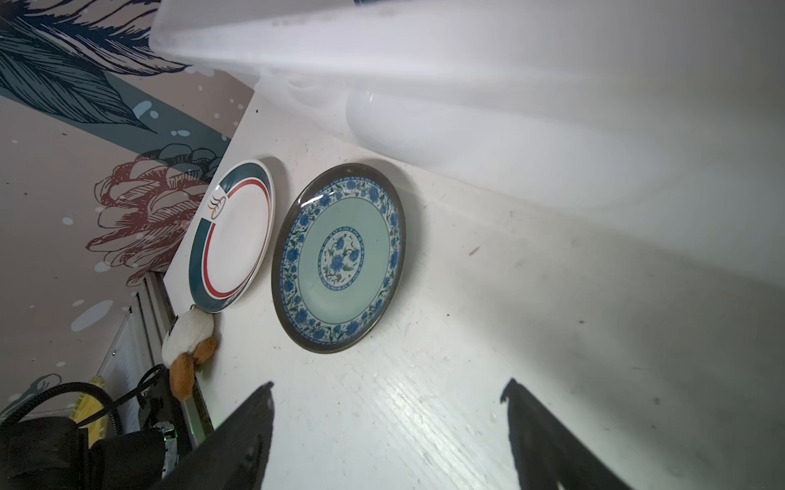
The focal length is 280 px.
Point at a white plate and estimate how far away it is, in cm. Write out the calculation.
Position in the image: (235, 218)
Endpoints: (218, 310), (243, 160)
Span in pixels = √((243 − 218)² + (310 − 160)²) = 152 px
Real span ≈ 17.9 cm
Distance = focal length × real span / span in pixels = 280 × 17.9 / 152 = 33.0 cm
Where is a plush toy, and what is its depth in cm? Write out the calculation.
Position in the image: (189, 346)
Endpoints: (163, 340), (205, 362)
Span in pixels = √((205 − 163)² + (362 − 340)²) = 47 px
Real span ≈ 5.6 cm
Distance = focal length × real span / span in pixels = 280 × 5.6 / 47 = 33.4 cm
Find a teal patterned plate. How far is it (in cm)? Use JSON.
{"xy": [342, 237], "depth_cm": 24.8}
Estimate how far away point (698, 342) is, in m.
0.12
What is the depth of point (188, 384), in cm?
29.4
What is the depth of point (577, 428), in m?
0.13
